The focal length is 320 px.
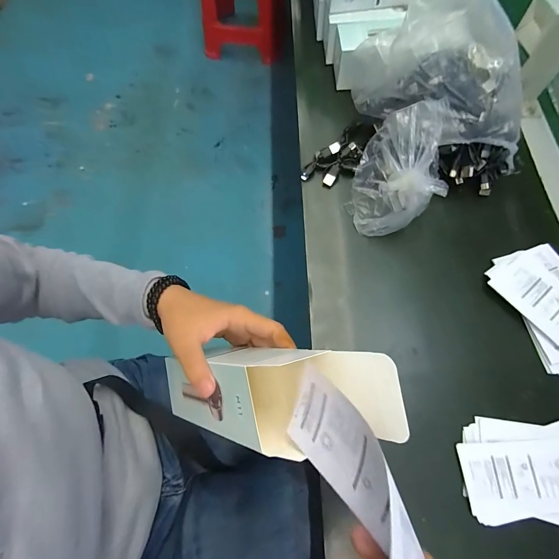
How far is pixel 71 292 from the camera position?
1.142ft

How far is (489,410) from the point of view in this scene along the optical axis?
314 mm

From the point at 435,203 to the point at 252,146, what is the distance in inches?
46.29

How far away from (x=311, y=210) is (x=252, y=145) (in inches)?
44.87

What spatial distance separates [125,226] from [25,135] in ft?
2.11

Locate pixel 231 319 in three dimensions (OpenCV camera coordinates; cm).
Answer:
(-4.2, 3.6, 28.3)

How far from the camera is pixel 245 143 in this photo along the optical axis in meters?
1.43

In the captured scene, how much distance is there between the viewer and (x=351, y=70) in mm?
446

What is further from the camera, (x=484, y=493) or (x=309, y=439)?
(x=484, y=493)

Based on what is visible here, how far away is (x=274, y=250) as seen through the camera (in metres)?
1.23

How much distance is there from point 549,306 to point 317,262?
0.25m

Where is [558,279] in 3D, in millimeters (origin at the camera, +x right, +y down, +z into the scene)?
(303, 0, 347)

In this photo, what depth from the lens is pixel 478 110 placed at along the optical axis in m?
0.35

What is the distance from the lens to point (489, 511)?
28.0cm

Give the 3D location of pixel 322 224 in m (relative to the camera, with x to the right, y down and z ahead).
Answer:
(0.055, -0.069, 0.406)

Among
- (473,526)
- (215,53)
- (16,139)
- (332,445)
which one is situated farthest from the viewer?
(215,53)

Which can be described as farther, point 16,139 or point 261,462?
point 16,139

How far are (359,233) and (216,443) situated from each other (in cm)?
32.6

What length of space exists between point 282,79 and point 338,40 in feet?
4.10

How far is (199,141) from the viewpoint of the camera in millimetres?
1424

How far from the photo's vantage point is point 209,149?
1424mm

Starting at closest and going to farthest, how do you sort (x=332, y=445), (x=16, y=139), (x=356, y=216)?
(x=332, y=445) → (x=356, y=216) → (x=16, y=139)

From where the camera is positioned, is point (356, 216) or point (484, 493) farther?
point (356, 216)
